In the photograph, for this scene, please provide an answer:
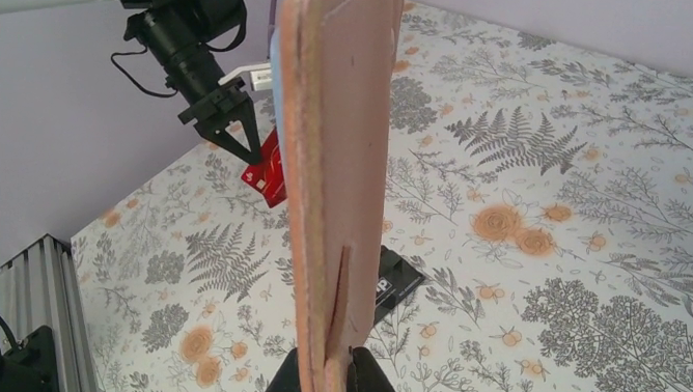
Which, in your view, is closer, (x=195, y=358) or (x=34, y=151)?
(x=195, y=358)

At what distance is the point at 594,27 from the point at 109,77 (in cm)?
65.8

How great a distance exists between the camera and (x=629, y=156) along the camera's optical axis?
44.6 cm

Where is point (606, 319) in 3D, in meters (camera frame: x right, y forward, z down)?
(0.205, 0.355, 0.098)

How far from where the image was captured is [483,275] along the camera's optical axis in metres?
0.41

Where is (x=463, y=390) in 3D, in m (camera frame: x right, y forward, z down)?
(0.093, 0.355, 0.156)

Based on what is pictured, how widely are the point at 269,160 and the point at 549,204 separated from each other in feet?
1.06

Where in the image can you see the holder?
(347, 146)

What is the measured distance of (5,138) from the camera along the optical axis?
2.022ft

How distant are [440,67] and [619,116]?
9.72 inches

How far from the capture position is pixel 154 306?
1.739 ft

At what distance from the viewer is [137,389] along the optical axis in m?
0.46

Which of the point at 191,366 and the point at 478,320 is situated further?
the point at 191,366

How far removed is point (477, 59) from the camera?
62.9cm

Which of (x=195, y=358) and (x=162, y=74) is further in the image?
(x=162, y=74)

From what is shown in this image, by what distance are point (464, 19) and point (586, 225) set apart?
1.383 feet

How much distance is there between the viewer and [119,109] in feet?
2.24

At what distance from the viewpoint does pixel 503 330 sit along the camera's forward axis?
376 mm
